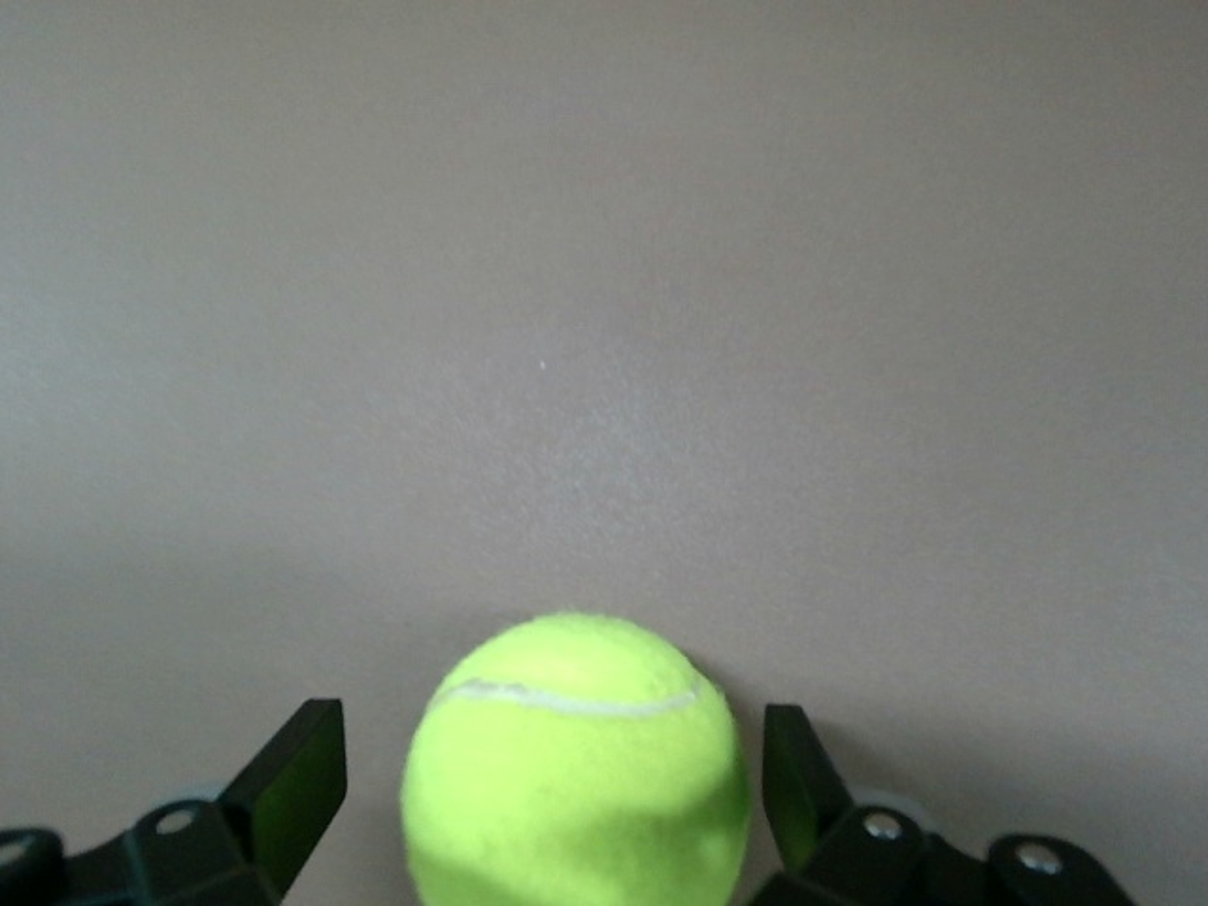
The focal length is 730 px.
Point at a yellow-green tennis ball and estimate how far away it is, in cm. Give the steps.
Pixel: (576, 774)
Edges: (408, 759), (742, 759)
Span in the image = 742 - 408 = 334 px
Real span ~ 6.2 cm
Distance = focal length * real span / span in the image = 730 * 6.2 / 334 = 13.6 cm
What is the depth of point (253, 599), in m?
0.168
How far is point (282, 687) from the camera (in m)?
0.164
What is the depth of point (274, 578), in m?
0.168
